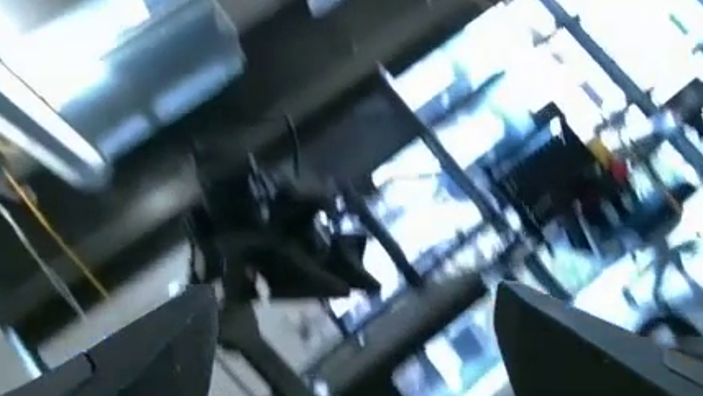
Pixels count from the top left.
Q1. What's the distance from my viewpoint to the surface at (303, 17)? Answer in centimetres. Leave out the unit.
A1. 328.6

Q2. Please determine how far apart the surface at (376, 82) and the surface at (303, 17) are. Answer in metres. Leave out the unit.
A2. 0.608

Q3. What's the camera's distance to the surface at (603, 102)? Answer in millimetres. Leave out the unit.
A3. 3294

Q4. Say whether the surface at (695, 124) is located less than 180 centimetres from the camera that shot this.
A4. No

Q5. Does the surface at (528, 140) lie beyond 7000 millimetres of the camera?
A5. No

